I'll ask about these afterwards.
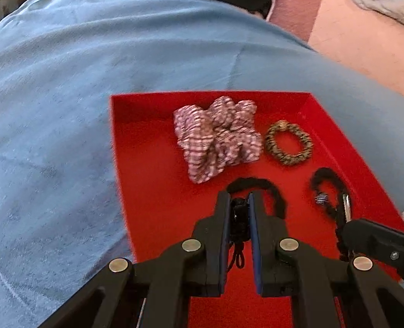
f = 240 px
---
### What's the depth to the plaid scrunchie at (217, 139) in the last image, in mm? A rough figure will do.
181mm, roughly.

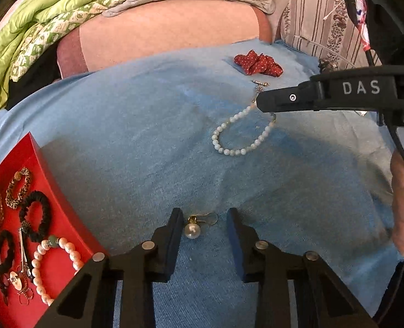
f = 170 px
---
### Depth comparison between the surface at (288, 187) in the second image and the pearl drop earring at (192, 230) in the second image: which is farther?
My answer is the surface at (288, 187) in the second image.

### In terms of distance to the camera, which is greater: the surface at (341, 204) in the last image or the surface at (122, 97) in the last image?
The surface at (122, 97) in the last image is deeper.

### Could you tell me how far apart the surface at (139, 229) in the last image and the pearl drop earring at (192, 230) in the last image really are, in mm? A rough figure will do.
41mm or so.

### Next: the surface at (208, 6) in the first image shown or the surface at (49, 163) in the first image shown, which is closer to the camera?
The surface at (49, 163) in the first image shown is nearer the lens.

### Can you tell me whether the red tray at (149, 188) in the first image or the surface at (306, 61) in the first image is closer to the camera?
The red tray at (149, 188) in the first image is nearer the lens.

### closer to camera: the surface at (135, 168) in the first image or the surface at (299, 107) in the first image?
The closer one is the surface at (135, 168) in the first image.

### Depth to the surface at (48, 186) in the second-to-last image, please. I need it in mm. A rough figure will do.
I'd say 160mm.

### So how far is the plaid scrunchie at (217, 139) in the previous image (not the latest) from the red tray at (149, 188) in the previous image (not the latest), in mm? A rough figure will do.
That's roughly 64mm.

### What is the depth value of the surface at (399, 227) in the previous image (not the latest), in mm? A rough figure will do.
It's about 172mm away.

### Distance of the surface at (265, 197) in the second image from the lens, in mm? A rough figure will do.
It's 133mm away.

